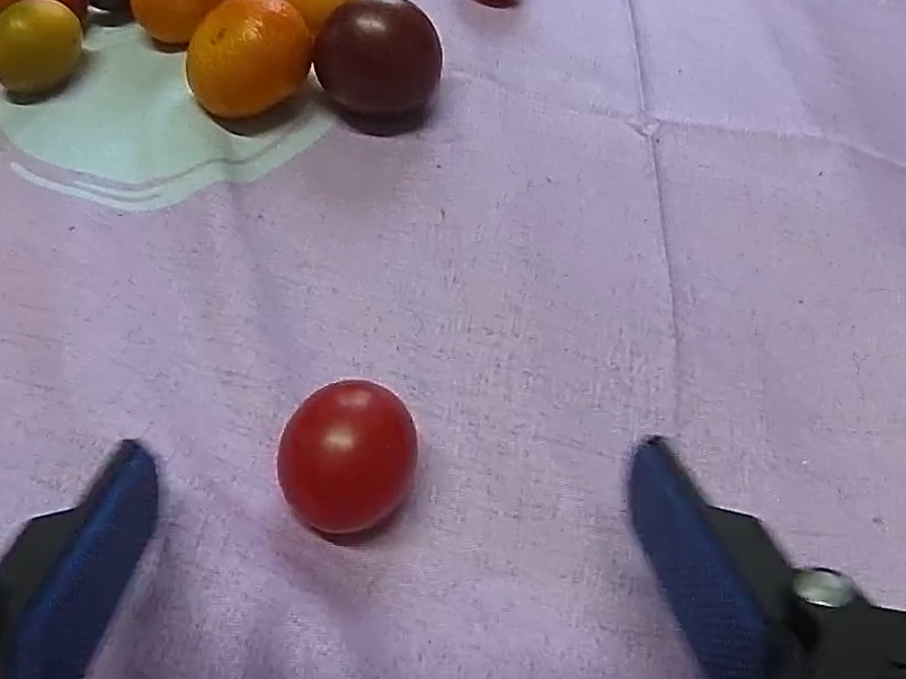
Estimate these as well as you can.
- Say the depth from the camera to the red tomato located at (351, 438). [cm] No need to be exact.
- 13 centimetres
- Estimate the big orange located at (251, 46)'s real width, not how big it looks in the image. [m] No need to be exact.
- 0.04 metres
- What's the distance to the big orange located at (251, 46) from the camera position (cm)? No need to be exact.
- 21 centimetres
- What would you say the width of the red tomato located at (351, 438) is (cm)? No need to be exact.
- 3 centimetres
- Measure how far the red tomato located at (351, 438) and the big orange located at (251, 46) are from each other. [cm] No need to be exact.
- 13 centimetres
